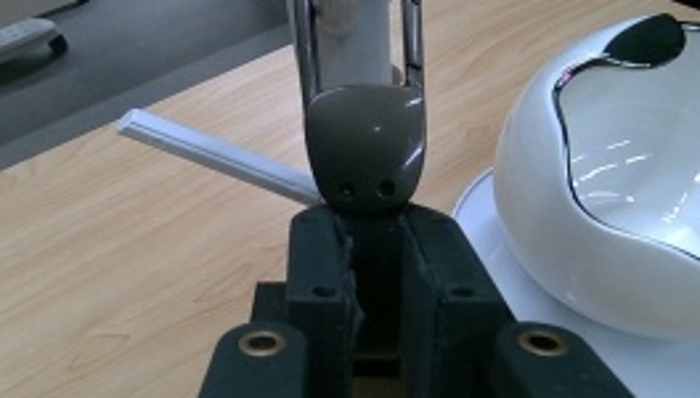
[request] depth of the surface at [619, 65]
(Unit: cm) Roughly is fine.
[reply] About 23 centimeters.
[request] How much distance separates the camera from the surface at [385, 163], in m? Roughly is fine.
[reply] About 0.11 meters.
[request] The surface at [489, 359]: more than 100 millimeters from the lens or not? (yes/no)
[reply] No.
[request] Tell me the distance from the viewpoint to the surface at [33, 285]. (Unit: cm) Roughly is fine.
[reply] About 31 centimeters.
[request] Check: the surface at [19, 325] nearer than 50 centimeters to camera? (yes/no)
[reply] Yes.
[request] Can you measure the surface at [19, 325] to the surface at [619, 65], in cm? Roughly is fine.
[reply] About 31 centimeters.
